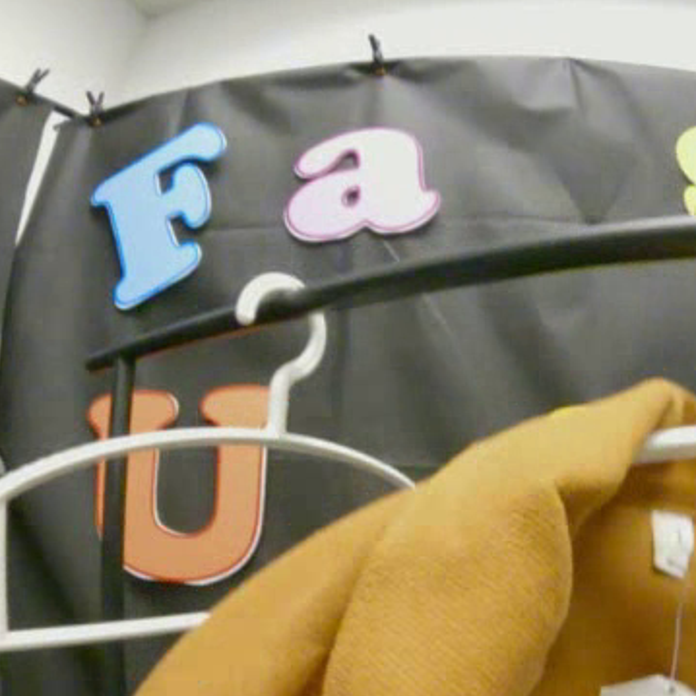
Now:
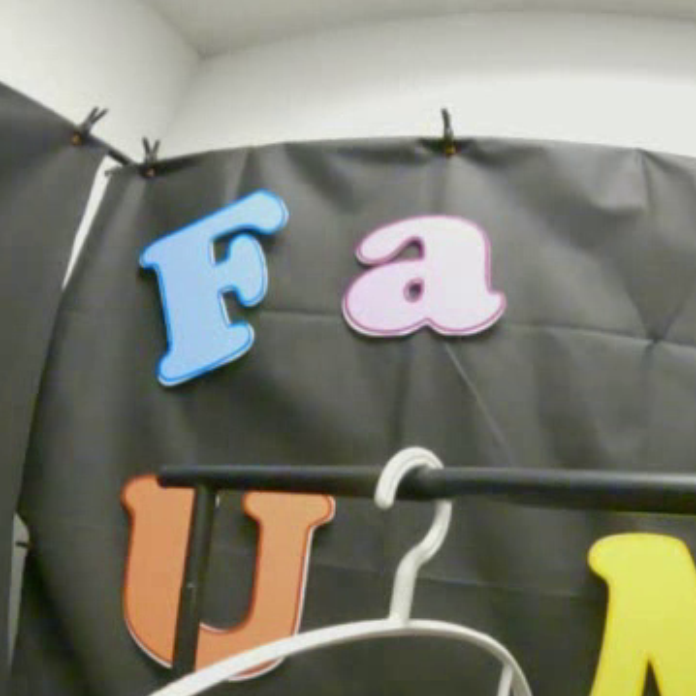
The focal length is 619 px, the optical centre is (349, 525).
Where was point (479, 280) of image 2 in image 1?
[414, 181]
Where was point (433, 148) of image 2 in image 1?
[364, 71]
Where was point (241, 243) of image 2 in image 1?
[184, 172]
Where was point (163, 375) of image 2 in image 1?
[119, 299]
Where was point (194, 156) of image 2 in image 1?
[137, 102]
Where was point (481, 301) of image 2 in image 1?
[416, 200]
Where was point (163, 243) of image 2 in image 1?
[112, 181]
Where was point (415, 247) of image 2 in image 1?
[351, 158]
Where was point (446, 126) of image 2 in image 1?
[375, 51]
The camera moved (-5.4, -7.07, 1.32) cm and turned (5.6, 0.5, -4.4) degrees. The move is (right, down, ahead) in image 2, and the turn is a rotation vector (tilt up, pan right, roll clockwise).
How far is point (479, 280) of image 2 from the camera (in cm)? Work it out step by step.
Same point in image 1: (414, 181)
Lens distortion: too large to triangulate
Depth by eye ~ 71.2 cm
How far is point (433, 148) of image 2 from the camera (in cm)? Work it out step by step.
Same point in image 1: (364, 71)
Lens distortion: too large to triangulate
Depth by eye ~ 74.7 cm
